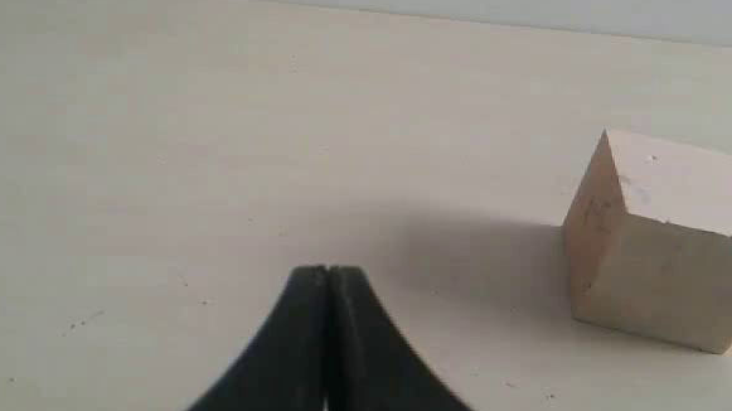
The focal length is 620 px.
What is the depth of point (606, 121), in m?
0.54
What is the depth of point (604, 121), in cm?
53.5
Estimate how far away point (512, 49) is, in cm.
63.5
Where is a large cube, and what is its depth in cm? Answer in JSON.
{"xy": [657, 242], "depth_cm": 30.8}
